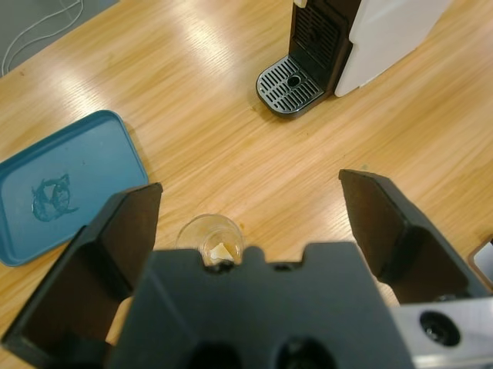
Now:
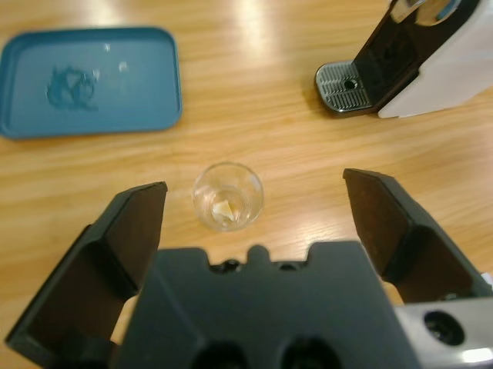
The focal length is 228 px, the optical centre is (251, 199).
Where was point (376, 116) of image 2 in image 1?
[334, 97]
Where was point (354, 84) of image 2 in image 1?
[298, 78]
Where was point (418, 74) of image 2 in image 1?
[352, 44]
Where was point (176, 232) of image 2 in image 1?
hidden
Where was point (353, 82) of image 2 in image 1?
[296, 76]
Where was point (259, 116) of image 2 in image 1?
[220, 150]
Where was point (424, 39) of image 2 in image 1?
[338, 10]
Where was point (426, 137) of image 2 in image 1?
[398, 93]
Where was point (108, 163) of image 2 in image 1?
hidden
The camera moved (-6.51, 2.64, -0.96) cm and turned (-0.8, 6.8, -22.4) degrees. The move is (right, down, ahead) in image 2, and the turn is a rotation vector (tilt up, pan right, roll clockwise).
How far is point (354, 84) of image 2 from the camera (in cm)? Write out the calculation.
Match in image 1: (298, 78)
Lens distortion: small
With the camera's turn undone = (298, 78) rotated by (0.8, -6.8, 22.4) degrees = (313, 99)
Shift in x = 313 - 354 = -41 px
Pixels from centre = 313 - 251 = 62 px
Depth = (focal length * move right - pixels from centre * move ahead) / shift = (228 * (-6.51) - 62 * (-0.96)) / (-41) = (-1484.28 - (-59.52)) / (-41) = -1424.76 / (-41) = 34.8 cm
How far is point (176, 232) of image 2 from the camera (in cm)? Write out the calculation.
Match in image 1: hidden, so can't triangulate
Depth by eye: about 29.3 cm
